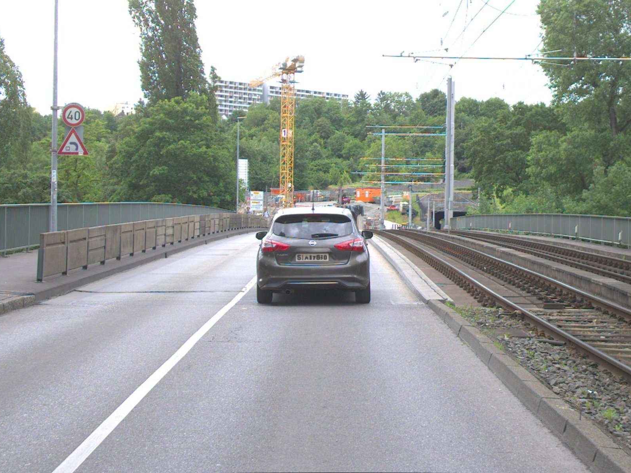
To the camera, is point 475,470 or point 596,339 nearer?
point 475,470

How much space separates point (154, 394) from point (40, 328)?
6.32 m

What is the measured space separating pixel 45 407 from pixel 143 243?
22.9 meters

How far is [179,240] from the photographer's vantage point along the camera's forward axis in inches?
1601

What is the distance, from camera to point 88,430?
9.21 metres

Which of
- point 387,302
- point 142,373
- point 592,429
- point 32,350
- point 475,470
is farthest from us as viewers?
point 387,302

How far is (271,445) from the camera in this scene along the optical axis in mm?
8806

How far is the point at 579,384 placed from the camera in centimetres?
1168

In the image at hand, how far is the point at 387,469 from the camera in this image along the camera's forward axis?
804cm

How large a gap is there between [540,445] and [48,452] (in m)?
3.19

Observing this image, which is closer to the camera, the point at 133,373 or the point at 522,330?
the point at 133,373

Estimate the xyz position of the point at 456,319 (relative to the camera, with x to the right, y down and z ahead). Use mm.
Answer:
(1843, 1076, 17569)

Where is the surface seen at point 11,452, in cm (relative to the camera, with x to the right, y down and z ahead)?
(-191, 134, 849)

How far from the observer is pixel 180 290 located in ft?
77.9

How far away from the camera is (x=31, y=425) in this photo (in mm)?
9563

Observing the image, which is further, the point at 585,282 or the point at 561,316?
the point at 585,282

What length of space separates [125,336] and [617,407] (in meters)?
6.85

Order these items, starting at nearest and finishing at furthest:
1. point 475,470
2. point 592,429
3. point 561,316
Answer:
point 475,470, point 592,429, point 561,316

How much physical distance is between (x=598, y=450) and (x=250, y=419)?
2807 millimetres

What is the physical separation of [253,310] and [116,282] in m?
6.93

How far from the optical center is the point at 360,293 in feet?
67.5

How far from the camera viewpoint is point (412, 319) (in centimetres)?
1828

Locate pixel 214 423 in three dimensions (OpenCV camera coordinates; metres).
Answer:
(-0.72, 1.33, 9.65)
